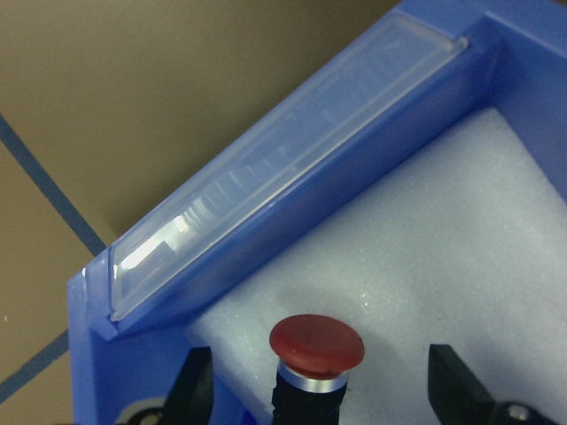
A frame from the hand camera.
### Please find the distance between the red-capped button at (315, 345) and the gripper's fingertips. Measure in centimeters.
0.6 centimeters

